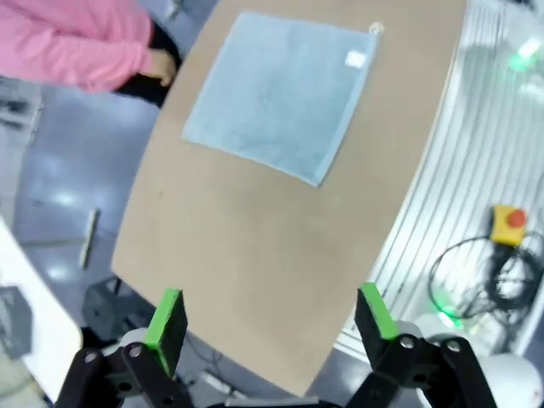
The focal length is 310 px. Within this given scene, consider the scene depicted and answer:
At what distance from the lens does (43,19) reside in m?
0.510

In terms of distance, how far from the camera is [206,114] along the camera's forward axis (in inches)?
26.49

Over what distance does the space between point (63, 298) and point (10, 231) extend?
122.4 cm

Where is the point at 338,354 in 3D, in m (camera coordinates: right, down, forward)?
(0.349, 0.740, 1.450)

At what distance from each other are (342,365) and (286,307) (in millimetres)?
1096

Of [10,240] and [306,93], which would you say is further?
[10,240]

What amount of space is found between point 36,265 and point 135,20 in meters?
2.694

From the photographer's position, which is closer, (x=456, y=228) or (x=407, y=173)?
(x=407, y=173)

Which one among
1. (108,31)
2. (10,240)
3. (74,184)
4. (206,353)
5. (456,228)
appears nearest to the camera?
(456,228)

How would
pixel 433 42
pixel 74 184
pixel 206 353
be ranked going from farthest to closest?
pixel 74 184, pixel 206 353, pixel 433 42

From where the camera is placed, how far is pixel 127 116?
6.330 feet

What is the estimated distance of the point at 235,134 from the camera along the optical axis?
0.645 m

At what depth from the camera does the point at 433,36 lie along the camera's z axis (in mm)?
503

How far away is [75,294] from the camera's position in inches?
84.08

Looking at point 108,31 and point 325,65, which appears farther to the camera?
point 108,31

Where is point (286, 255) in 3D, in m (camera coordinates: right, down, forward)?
(0.031, 0.088, 0.599)

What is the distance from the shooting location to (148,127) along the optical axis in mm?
1853

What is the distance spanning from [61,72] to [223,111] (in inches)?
17.50

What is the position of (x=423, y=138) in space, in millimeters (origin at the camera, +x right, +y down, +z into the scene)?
(282, -131, 514)

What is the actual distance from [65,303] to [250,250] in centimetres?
245.6

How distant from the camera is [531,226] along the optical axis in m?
0.537

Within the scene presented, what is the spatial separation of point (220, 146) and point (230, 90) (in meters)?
0.131

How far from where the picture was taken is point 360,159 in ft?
1.821
